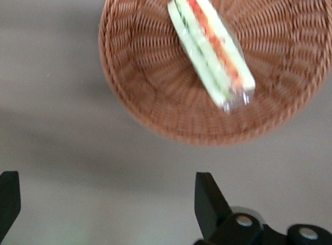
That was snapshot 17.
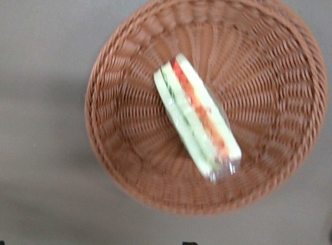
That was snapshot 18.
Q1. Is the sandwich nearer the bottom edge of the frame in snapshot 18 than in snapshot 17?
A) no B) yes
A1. B)

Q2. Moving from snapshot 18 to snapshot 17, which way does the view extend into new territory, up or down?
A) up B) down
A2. B)

